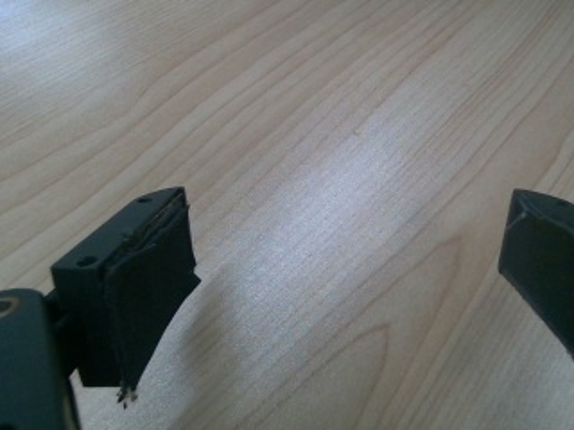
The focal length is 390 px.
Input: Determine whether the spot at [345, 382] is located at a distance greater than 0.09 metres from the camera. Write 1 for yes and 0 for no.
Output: 1
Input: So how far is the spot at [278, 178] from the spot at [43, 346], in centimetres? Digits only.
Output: 9.3
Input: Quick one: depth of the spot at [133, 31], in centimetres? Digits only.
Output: 17.7
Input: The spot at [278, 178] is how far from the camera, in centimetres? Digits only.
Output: 14.1
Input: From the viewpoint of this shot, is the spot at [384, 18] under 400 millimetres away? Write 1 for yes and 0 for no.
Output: 1
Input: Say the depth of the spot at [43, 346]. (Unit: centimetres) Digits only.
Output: 6.0
